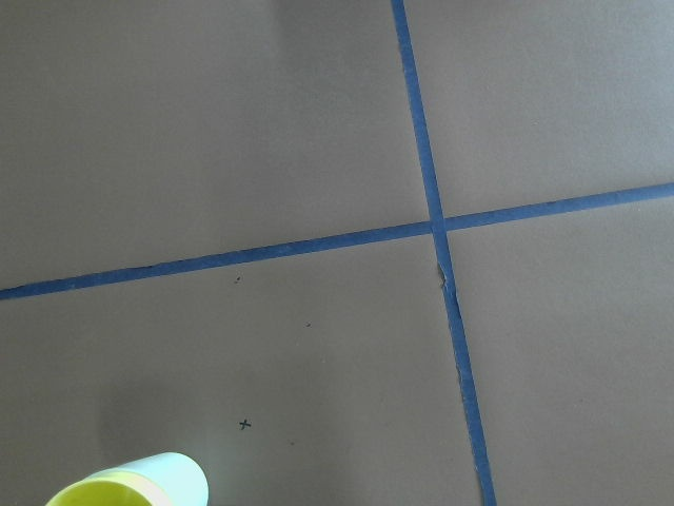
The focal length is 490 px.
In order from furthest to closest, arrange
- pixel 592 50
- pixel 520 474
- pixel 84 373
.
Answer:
pixel 592 50, pixel 84 373, pixel 520 474

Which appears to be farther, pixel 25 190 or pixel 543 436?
pixel 25 190

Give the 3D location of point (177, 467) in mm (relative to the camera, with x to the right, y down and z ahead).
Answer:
(-106, 142, 320)

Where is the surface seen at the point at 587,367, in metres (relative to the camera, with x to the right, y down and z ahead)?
(0.181, 0.084, 0.354)

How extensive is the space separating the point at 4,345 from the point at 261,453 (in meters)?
0.21

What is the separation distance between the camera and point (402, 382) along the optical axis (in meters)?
0.36

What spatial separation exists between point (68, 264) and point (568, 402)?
39.0cm

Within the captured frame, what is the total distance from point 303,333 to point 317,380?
35 mm

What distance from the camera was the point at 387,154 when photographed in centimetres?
38.4

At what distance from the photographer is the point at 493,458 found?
346mm

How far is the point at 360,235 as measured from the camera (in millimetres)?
375

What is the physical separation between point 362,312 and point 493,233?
11.6 cm

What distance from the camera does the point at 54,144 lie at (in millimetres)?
397

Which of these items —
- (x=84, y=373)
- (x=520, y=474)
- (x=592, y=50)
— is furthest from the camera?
(x=592, y=50)

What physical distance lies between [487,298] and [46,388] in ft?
1.11

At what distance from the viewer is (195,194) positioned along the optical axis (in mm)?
386

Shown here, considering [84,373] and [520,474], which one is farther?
[84,373]

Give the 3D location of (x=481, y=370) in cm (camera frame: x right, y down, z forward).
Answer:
(10.5, 8.7, 35.6)

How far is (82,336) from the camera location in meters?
0.37

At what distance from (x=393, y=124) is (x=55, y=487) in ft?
1.22

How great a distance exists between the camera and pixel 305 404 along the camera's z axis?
357mm

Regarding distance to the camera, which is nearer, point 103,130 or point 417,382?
point 417,382

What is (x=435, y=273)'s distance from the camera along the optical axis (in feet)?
1.21
